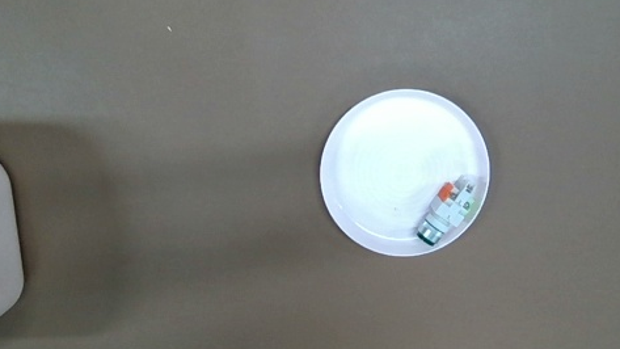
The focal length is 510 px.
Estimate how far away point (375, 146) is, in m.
0.56
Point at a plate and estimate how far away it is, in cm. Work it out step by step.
Location: (404, 142)
Edges: (320, 172), (489, 172)
Apparent size = 489 - 320 = 169 px
True size ~ 18.5 cm
Depth = focal length * true size / apparent size = 510 * 18.5 / 169 = 55.8 cm
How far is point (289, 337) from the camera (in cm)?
61.0
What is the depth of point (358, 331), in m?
0.61
